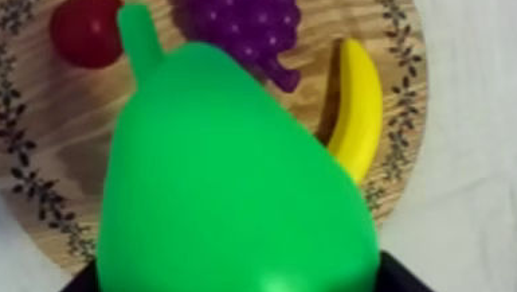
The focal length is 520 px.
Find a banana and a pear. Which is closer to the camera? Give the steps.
Banana: at (352, 144), depth ≈ 36.0 cm
Pear: at (239, 256), depth ≈ 10.6 cm
Depths: 10.6 < 36.0
Closer: pear
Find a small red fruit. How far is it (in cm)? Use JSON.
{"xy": [83, 20], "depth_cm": 28.9}
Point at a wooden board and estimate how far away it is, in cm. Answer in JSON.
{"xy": [49, 104], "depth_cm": 33.4}
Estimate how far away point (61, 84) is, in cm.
33.5
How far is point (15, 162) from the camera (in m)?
0.334
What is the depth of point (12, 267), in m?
0.354
